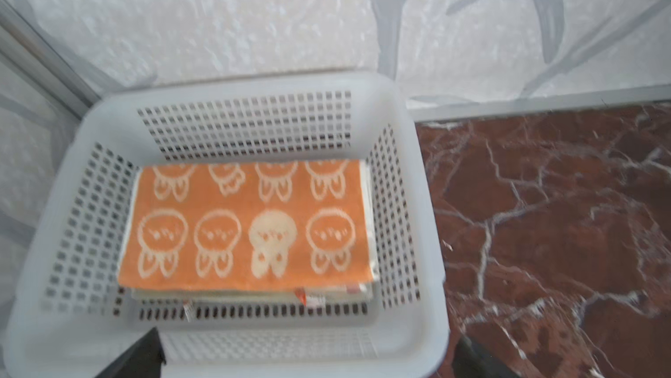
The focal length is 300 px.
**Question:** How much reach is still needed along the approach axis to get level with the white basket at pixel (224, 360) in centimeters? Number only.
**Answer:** 8.7

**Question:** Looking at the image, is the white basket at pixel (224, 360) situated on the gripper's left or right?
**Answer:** left

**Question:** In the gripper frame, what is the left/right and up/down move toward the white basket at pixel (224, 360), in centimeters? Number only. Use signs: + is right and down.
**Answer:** (-6.1, 12.9)

